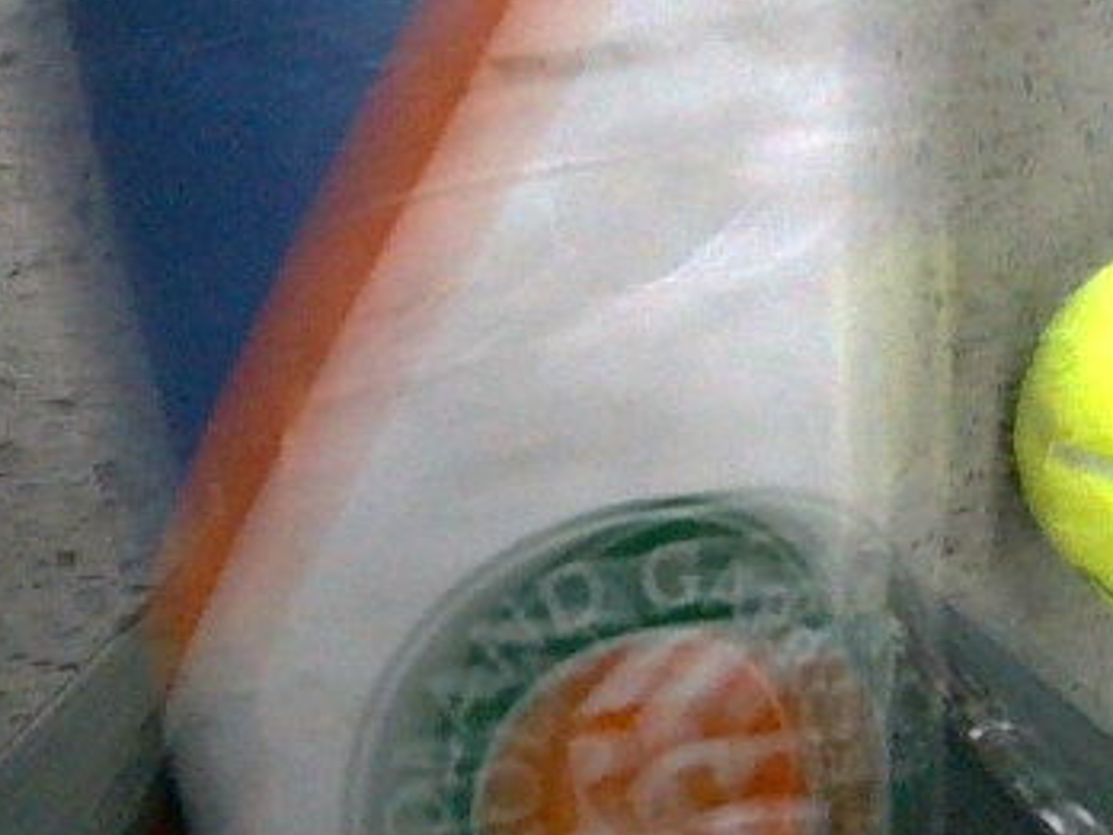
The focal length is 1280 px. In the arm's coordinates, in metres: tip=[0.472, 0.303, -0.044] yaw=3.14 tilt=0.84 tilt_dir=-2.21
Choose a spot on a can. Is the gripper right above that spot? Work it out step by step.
Can: at (612, 315)
Going straight down, the gripper lands at: (275, 545)
Error right in the picture: about -0.020 m, ignoring height (the point only appears right of the landing spot because of the viewpoint)
Error up in the picture: about 0.017 m
Picture right, in the arm's axes = (cos(yaw), sin(yaw)) = (cos(3.14), sin(3.14)) = (-1.000, 0.002)
Picture up, in the arm's axes = (-sin(yaw), cos(yaw)) = (-0.002, -1.000)
Move = error right * picture right + error up * picture up = -0.020 * (-1.000, 0.002) + 0.017 * (-0.002, -1.000) = (0.020, -0.017) m
Target = tip + move = (0.472, 0.303) + (0.020, -0.017) = (0.492, 0.286) m
Length of the move = sqrt(0.020^2 + (-0.017)^2) = 0.026 m
Lined up (within 0.02 m)? 0.026 >= 0.02, so no
